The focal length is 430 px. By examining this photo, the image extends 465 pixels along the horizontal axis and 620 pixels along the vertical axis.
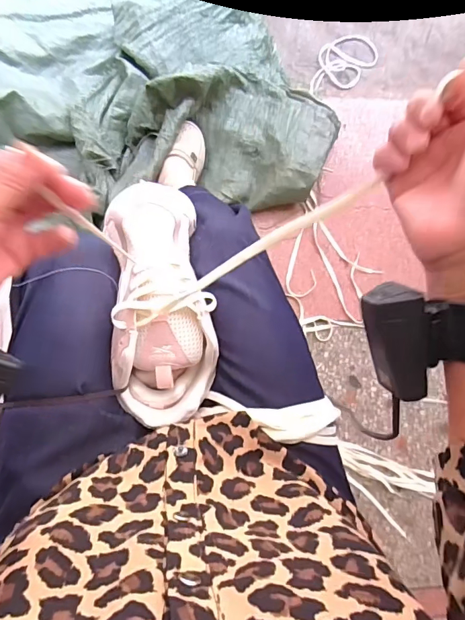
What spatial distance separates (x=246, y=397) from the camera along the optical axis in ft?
1.415

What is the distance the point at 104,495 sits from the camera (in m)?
0.316

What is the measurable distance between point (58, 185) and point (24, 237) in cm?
4.6

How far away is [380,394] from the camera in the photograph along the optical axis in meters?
0.910

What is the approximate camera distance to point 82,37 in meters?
0.878

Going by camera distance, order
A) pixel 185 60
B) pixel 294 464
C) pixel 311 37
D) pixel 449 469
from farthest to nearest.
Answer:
pixel 311 37 → pixel 185 60 → pixel 294 464 → pixel 449 469

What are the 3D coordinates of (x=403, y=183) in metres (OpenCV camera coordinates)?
(0.112, -0.083, 0.283)

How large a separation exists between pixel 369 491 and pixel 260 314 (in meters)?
0.617

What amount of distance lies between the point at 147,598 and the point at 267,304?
1.012 feet

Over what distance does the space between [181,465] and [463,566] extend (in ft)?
0.659

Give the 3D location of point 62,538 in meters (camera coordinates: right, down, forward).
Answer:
(-0.101, 0.136, 0.258)

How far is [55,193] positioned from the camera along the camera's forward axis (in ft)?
0.933

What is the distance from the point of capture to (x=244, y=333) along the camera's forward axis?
0.449 m

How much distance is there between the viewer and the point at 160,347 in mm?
427

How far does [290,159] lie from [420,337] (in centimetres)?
68.1

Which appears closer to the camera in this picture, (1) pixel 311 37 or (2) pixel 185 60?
(2) pixel 185 60

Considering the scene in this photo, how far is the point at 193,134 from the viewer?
874 millimetres

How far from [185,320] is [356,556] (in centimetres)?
25.1

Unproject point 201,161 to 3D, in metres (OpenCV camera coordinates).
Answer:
(-0.062, -0.304, 0.883)

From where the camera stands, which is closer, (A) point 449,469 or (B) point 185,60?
(A) point 449,469

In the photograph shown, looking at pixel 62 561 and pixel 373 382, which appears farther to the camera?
pixel 373 382

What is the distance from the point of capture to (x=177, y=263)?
44.6 cm

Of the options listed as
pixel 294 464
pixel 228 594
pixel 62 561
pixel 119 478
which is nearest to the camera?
pixel 228 594
